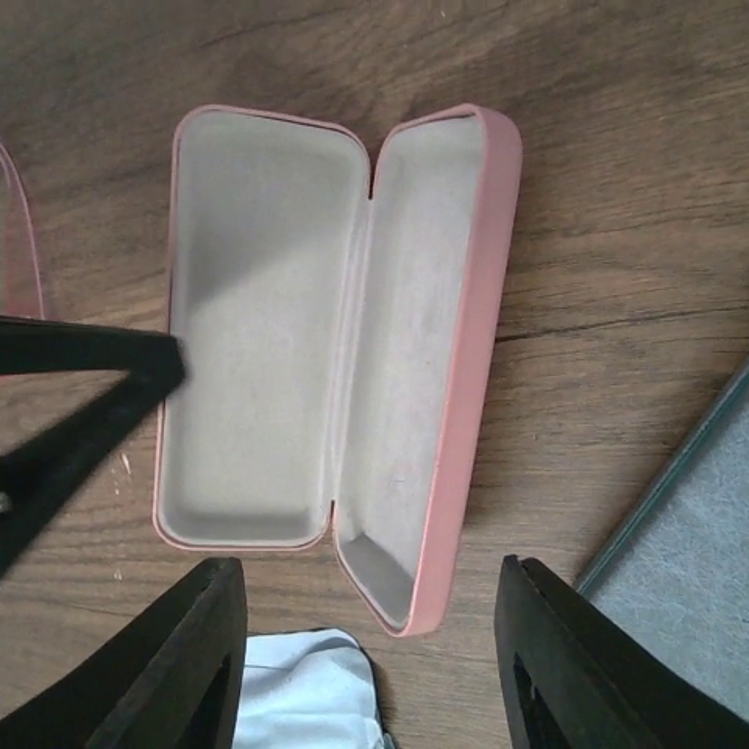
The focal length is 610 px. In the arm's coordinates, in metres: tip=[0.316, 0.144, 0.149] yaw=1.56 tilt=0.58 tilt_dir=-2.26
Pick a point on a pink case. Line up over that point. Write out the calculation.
Pink case: pixel (334, 311)
Spot straight below the gripper: (542, 442)
Error right in the picture ~ -0.079 m
Error up in the picture ~ 0.046 m
Picture right, in the arm's axes = (cos(yaw), sin(yaw)) = (cos(1.56), sin(1.56)) = (0.011, 1.000)
Picture up, in the arm's axes = (-sin(yaw), cos(yaw)) = (-1.000, 0.011)
Move = error right * picture right + error up * picture up = -0.079 * (0.011, 1.000) + 0.046 * (-1.000, 0.011) = (-0.047, -0.078) m
Goal = tip + move = (0.316, 0.144) + (-0.047, -0.078) = (0.269, 0.066) m
Length of the move = sqrt((-0.047)**2 + (-0.078)**2) = 0.091 m
Lined up before moving (within 0.02 m)? 0.091 >= 0.02, so no
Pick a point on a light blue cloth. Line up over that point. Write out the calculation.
Light blue cloth: pixel (309, 695)
Spot straight below the gripper: (542, 442)
Error right in the picture ~ -0.096 m
Error up in the picture ~ -0.122 m
Picture right, in the arm's axes = (cos(yaw), sin(yaw)) = (cos(1.56), sin(1.56)) = (0.011, 1.000)
Picture up, in the arm's axes = (-sin(yaw), cos(yaw)) = (-1.000, 0.011)
Move = error right * picture right + error up * picture up = -0.096 * (0.011, 1.000) + (-0.122) * (-1.000, 0.011) = (0.121, -0.097) m
Goal = tip + move = (0.316, 0.144) + (0.121, -0.097) = (0.437, 0.047) m
Length of the move = sqrt(0.121**2 + (-0.097)**2) = 0.155 m
Lined up before moving (within 0.02 m)? 0.155 >= 0.02, so no
